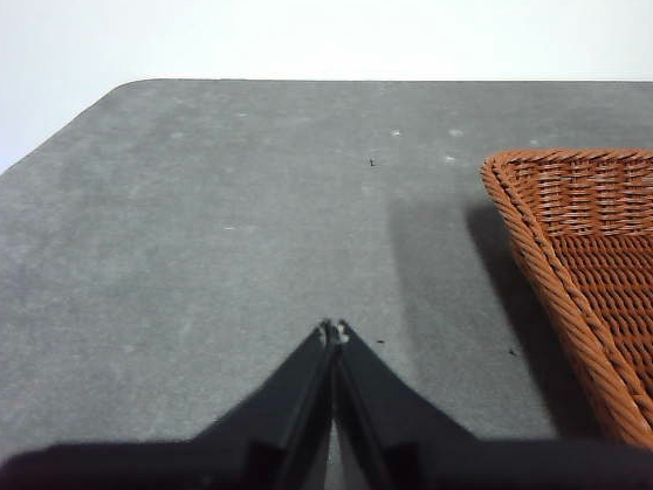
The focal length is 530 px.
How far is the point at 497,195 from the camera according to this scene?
0.324m

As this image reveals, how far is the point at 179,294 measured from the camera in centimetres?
33.4

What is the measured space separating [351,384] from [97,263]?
30.8 centimetres

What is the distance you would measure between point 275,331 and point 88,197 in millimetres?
229

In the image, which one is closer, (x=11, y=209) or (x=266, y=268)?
(x=266, y=268)

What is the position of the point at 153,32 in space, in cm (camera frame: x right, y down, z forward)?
(-22.3, -27.5, 68.5)

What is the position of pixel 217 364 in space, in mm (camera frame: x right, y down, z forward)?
(-58, 64, 286)

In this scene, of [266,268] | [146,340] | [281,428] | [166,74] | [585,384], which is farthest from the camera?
[166,74]

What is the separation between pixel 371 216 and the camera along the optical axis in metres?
0.414

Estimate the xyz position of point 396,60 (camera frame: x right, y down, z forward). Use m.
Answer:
(0.093, -0.246, 0.701)

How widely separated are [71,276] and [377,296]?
0.198 metres

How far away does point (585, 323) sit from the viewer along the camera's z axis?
22.3cm

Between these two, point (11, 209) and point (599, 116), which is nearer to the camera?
point (11, 209)

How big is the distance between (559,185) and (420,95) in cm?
32.5

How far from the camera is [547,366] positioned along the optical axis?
0.284 meters

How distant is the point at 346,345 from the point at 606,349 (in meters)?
0.144

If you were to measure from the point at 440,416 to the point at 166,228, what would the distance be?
34.3 centimetres

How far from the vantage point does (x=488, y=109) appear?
62.1cm

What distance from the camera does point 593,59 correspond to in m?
0.701

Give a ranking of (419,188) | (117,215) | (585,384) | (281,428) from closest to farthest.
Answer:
1. (281,428)
2. (585,384)
3. (117,215)
4. (419,188)

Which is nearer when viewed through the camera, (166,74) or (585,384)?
(585,384)

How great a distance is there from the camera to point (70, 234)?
0.392 m

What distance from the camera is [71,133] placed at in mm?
566
